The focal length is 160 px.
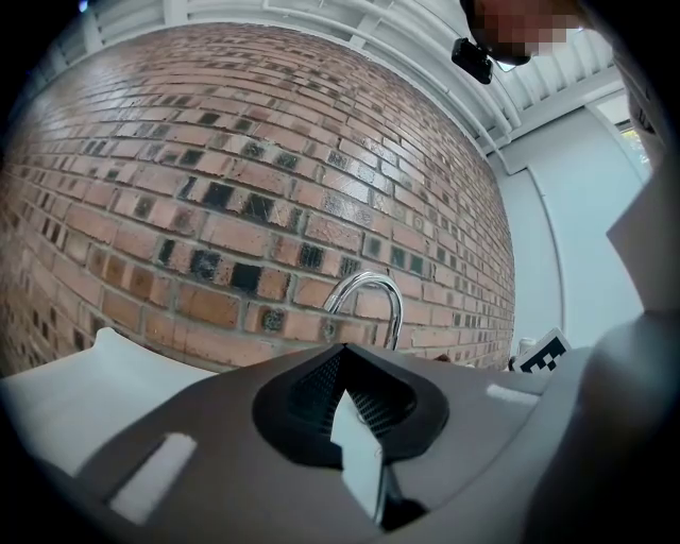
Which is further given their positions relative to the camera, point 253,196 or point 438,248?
point 438,248

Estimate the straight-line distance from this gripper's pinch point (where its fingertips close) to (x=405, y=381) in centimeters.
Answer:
5.4

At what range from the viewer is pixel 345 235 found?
1.047 feet

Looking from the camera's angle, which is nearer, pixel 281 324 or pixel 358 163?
pixel 281 324

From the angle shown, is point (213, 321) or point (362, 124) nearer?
point (213, 321)

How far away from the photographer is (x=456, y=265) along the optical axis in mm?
483

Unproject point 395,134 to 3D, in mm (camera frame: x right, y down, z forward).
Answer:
(190, -472, 443)

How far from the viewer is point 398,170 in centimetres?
41.5

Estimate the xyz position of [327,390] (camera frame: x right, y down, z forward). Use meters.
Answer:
(-0.008, 0.074, 0.085)

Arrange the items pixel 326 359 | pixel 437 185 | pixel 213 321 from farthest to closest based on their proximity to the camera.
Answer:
pixel 437 185
pixel 213 321
pixel 326 359

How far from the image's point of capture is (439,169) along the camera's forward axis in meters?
0.527

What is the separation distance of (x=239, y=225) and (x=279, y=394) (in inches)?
10.57

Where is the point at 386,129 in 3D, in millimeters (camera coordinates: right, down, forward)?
(152, -476, 427)

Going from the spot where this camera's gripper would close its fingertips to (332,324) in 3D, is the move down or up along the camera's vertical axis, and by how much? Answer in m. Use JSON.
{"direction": "down", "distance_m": 0.048}

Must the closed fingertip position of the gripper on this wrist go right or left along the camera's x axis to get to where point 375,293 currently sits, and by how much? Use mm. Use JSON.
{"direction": "right", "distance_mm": 65}

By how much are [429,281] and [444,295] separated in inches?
3.47

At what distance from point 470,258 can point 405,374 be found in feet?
2.237

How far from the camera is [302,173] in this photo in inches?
11.58

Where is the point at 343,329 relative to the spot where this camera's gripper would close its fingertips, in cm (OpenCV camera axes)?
(-0.3, 6.2, 18.6)

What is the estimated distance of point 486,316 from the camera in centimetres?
57.7

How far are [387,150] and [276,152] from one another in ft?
1.066

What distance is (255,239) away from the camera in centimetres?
24.9

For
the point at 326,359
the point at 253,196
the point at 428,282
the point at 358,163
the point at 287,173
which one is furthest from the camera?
the point at 428,282

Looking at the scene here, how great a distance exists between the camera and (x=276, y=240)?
0.264 metres

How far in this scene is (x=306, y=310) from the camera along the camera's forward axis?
0.272 meters

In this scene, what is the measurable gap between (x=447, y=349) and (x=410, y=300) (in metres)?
0.253

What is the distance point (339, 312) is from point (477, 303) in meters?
0.619
